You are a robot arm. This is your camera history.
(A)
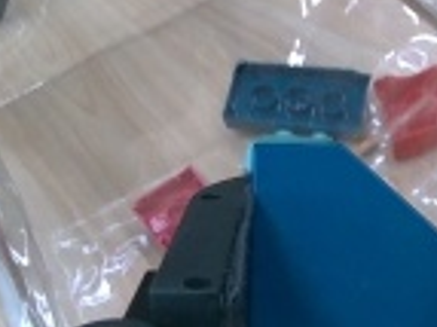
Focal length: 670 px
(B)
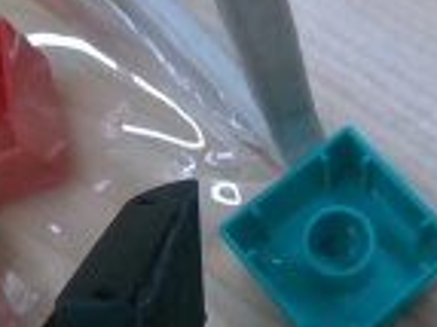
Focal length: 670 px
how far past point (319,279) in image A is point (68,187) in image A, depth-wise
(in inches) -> 8.9 inches
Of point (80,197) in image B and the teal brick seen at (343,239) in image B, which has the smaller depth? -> the teal brick seen at (343,239) in image B
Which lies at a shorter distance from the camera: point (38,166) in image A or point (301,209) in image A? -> point (301,209) in image A
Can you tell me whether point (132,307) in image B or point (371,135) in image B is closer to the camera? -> point (132,307) in image B
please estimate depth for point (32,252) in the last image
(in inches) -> 6.0 inches
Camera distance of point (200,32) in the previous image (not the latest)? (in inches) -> 14.2 inches
